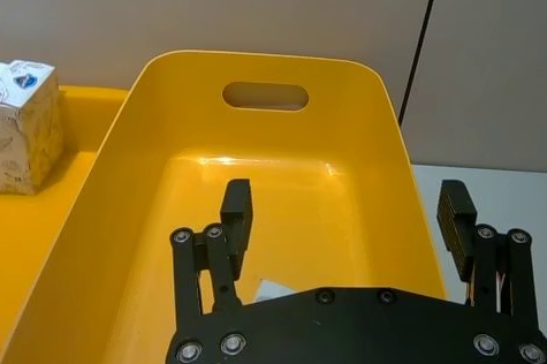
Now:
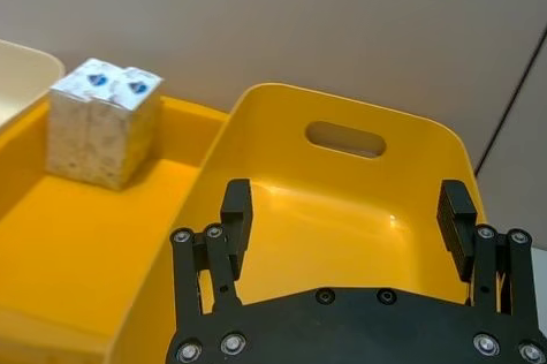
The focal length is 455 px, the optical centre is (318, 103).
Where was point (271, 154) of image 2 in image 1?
[193, 126]
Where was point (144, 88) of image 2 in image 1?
[33, 80]
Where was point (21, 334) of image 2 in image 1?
out of view
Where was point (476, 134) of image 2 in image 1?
[395, 67]
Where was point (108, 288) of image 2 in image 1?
hidden
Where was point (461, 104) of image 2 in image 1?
[374, 39]
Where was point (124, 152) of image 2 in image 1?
[26, 152]
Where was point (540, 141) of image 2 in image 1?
[459, 63]
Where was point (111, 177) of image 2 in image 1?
[20, 182]
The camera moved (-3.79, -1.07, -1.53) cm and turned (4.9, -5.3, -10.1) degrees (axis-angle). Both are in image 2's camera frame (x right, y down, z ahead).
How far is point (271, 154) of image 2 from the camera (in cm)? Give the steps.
Same point in image 1: (193, 126)
Lens distortion: small
Without the rotation = (193, 126) rotated by (-4.9, 5.3, 10.1) degrees = (231, 146)
Parallax in x = 231 − 271 = -40 px
Pixels from centre = 231 − 318 = -87 px
Depth = (focal length × move right − pixels from centre × move ahead) ÷ parallax = (455 × (-3.79) − (-87) × (-1.53)) ÷ (-40) = (-1724.45 − 133.11) ÷ (-40) = -1857.56 ÷ (-40) = 46.4 cm
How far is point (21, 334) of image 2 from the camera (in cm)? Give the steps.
Same point in image 1: out of view, so can't triangulate
Depth ≈ 24.1 cm
